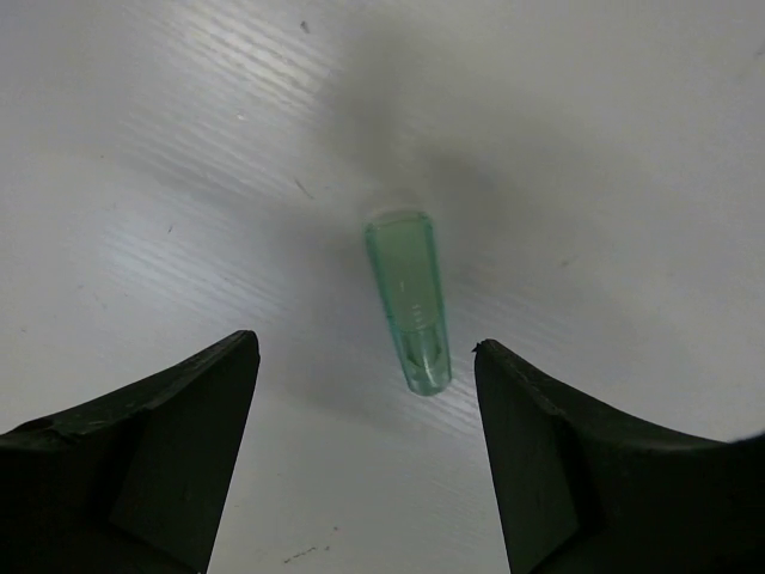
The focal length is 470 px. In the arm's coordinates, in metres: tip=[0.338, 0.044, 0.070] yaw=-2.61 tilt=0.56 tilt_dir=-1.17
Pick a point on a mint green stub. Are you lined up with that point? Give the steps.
Mint green stub: at (409, 300)
Spot straight below the gripper: (358, 287)
Offset right in the image ~ 0.021 m
Offset up in the image ~ -0.003 m
Image right, in the arm's axes = (cos(yaw), sin(yaw)) = (cos(-2.61), sin(-2.61)) = (-0.862, -0.507)
Image up, in the arm's axes = (-sin(yaw), cos(yaw)) = (0.507, -0.862)
Move = offset right * image right + offset up * image up = 0.021 * (-0.862, -0.507) + (-0.003) * (0.507, -0.862) = (-0.020, -0.008) m
New position = tip + move = (0.338, 0.044) + (-0.020, -0.008) = (0.318, 0.036) m
Distance to move = sqrt((-0.020)**2 + (-0.008)**2) = 0.022 m
Lined up (within 0.02 m)? 0.022 >= 0.02, so no
